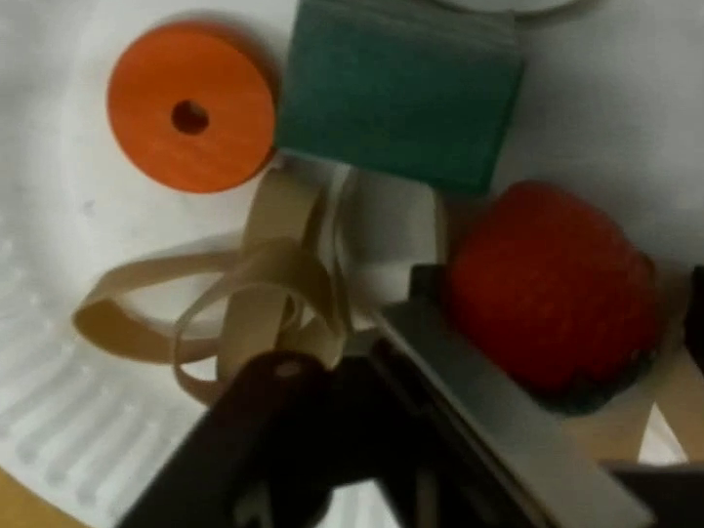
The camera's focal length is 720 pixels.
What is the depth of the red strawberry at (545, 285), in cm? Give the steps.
Actual size ≈ 4.3 cm
Edges: (474, 221), (638, 369)
Apparent size = sqrt((638 - 474)^2 + (369 - 221)^2) = 221 px
Distance from the camera = focal length * actual size / apparent size = 720 * 4.3 / 221 = 14.0 cm
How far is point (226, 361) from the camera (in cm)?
15.9
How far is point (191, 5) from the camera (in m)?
0.154
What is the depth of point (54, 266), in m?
0.177
